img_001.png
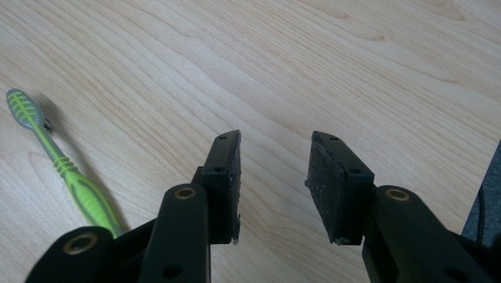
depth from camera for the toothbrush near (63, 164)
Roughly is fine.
Somewhere near 14 centimetres.
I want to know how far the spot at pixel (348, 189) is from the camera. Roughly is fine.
I'd estimate 7 centimetres.
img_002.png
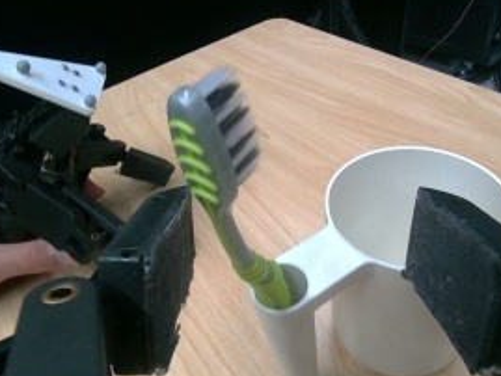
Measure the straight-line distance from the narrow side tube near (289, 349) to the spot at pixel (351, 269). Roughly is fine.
I get 5 centimetres.
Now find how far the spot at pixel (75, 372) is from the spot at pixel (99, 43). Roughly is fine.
Roughly 124 centimetres in a straight line.
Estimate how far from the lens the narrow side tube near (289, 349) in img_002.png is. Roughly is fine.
It's about 16 centimetres away.
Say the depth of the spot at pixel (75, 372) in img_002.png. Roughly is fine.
It's about 5 centimetres away.
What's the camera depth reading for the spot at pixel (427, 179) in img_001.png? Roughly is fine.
17 centimetres.
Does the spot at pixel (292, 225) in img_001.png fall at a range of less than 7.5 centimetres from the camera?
No.
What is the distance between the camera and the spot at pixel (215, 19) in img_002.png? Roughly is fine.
It's roughly 133 centimetres from the lens.
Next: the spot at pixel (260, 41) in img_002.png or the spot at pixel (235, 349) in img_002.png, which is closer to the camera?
The spot at pixel (235, 349) in img_002.png is the nearer one.
